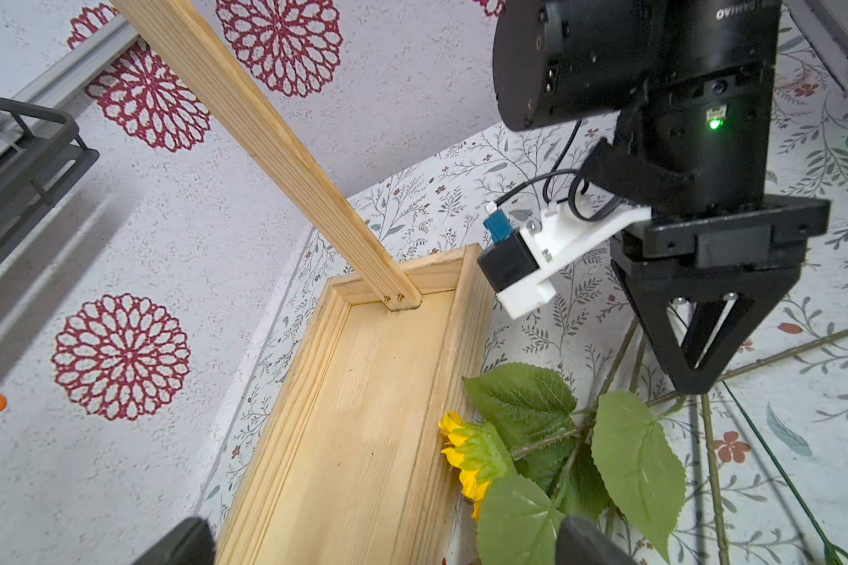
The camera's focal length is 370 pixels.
How much lateral travel brings the tool tip in line with the green leaf at pixel x=640, y=469, in cm?
Probably 13.5 centimetres to the right.

How far does the camera sit from the green leaf at pixel x=640, y=469, in cm?
Looks like 20.1 centimetres.

How far is it, along the gripper's heading, from the fingertips to the flower stem at pixel x=706, y=409, in cm?
13.5 centimetres.

